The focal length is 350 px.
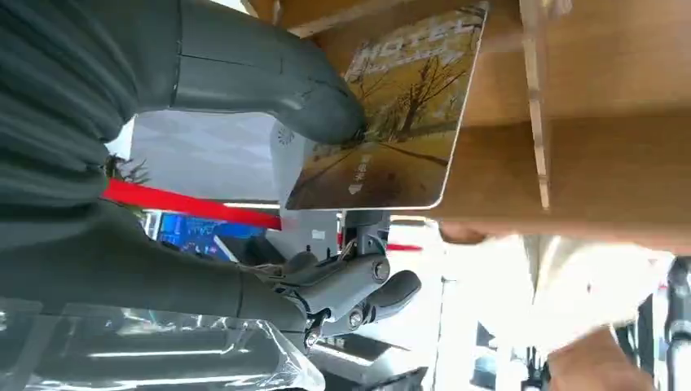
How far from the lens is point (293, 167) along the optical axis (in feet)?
3.909

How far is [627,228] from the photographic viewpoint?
6.63 inches

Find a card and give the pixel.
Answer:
(392, 122)

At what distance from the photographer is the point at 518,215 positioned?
0.204m
